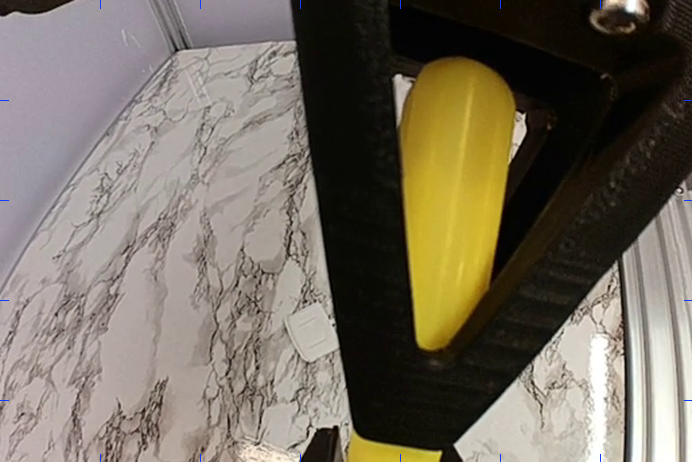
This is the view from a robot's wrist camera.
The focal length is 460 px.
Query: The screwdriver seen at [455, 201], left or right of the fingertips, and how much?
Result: Probably 9 millimetres right.
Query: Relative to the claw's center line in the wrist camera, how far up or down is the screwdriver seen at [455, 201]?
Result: It's 64 millimetres up.
